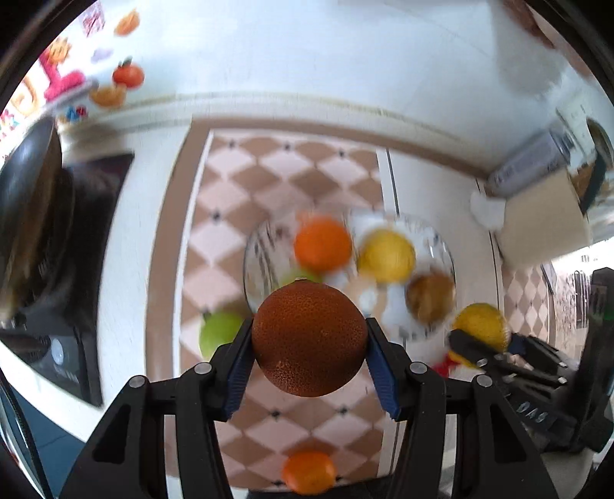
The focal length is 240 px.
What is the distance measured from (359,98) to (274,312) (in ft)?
1.140

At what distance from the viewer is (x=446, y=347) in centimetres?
29.6

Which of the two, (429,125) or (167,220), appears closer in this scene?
(167,220)

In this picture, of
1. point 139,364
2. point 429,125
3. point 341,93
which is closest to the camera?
point 139,364

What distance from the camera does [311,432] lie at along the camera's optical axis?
0.798ft

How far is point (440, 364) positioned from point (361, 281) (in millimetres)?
173

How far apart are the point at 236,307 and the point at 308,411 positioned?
15.7 cm

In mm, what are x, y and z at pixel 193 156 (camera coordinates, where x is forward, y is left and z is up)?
(293, 171, 153)

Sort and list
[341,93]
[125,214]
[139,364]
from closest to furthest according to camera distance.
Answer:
[139,364] < [125,214] < [341,93]

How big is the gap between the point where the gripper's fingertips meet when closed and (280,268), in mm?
149

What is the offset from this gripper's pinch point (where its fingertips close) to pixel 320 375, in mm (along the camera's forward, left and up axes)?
(-43, -5, -12)

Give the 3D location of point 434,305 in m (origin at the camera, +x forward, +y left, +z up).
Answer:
(0.238, -0.144, -0.052)

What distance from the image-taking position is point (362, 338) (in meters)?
0.098

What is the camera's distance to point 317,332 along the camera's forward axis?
8.9 centimetres

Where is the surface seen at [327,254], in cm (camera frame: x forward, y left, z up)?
(23.9, -1.9, 0.6)

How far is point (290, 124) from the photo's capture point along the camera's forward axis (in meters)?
0.328

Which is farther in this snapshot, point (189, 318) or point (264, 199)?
point (264, 199)

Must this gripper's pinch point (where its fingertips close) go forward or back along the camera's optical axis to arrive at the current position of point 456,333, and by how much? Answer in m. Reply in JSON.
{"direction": "forward", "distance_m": 0.021}

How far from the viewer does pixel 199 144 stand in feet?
0.981

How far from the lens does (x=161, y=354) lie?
0.769ft

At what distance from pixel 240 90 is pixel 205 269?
0.268m

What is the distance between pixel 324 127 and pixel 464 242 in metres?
0.304

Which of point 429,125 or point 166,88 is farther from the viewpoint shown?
point 429,125

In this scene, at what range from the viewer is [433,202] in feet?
1.128

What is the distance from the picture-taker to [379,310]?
0.282 meters

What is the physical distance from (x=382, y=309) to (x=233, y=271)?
0.189 metres

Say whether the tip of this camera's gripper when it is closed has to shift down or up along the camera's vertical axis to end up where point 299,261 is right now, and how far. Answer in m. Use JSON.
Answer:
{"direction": "up", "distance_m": 0.034}
